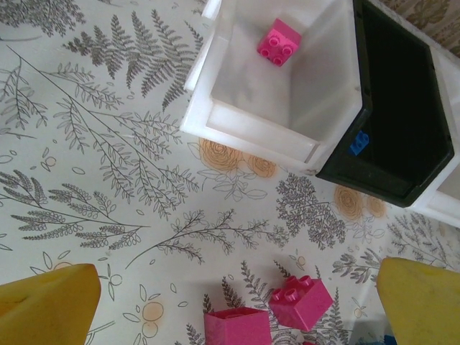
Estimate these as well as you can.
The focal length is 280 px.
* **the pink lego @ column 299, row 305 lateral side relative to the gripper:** right
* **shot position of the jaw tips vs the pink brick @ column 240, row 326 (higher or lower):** higher
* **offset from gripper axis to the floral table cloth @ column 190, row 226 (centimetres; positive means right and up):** -3, -5
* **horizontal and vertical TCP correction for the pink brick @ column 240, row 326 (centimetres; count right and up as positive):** +0, -8
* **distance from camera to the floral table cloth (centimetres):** 20
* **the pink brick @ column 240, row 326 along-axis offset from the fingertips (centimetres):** 4
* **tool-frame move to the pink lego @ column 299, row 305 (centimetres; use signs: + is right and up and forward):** +4, -9, +6
